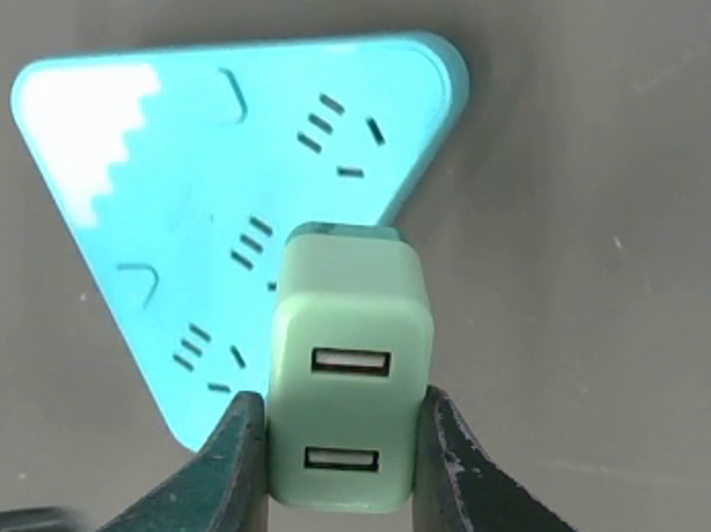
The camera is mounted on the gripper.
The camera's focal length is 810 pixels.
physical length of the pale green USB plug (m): 0.051
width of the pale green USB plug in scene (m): 0.025
